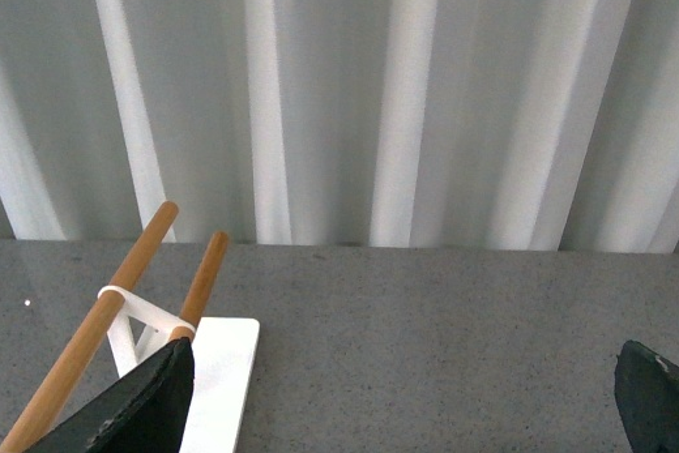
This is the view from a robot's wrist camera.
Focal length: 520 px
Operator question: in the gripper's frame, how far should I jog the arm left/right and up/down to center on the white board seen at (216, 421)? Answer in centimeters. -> 11.6 to the left; 25.1 down
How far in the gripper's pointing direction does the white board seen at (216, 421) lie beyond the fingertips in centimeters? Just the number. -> 21.2
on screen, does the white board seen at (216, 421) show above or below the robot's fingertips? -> below
